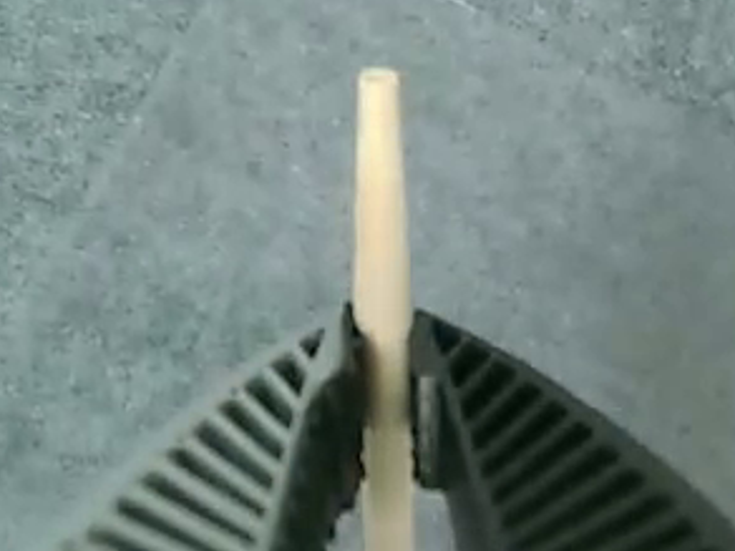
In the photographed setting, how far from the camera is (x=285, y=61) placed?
35.6 cm

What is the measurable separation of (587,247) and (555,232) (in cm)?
1.1

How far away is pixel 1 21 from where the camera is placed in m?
0.348

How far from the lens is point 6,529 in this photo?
0.316 metres

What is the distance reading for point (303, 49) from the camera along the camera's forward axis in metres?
0.358

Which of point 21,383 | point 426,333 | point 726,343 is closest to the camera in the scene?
point 426,333

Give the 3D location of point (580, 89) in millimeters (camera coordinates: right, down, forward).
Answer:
(70, -61, 367)

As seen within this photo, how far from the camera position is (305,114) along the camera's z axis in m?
0.353

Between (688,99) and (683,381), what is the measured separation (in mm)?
95

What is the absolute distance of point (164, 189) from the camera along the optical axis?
1.122ft

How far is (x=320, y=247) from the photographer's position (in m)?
0.344

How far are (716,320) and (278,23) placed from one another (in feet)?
0.550

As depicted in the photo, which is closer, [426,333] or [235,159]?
[426,333]

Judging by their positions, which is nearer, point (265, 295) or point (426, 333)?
point (426, 333)

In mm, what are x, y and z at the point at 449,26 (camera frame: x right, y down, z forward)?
(27, -82, 367)

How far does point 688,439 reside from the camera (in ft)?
1.130

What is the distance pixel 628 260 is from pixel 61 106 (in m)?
0.180

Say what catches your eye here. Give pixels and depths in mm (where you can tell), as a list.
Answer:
- slanting chopstick (381, 194)
- grey mat (21, 142): 340 mm
